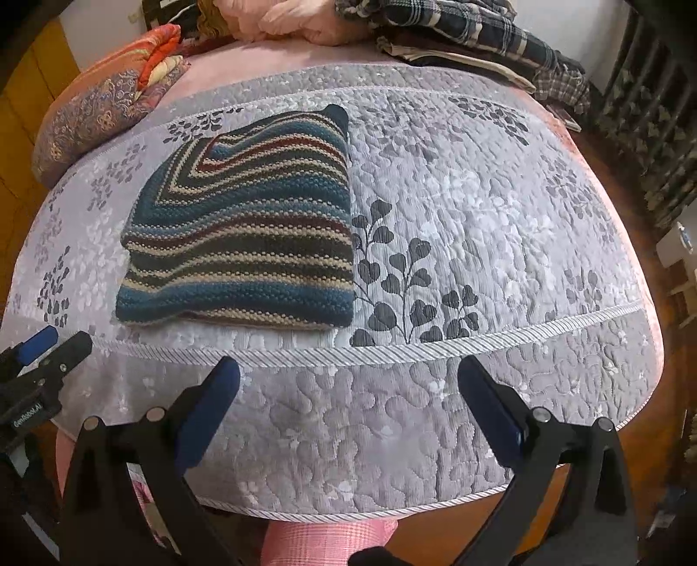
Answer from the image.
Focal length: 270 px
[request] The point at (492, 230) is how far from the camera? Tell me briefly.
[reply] Maybe 12.1 inches.
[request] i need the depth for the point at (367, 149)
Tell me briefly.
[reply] Approximately 14.2 inches.
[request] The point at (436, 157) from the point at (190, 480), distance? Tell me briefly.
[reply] Close to 20.5 inches.
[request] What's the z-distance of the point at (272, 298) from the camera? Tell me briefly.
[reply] Estimated at 8.9 inches.
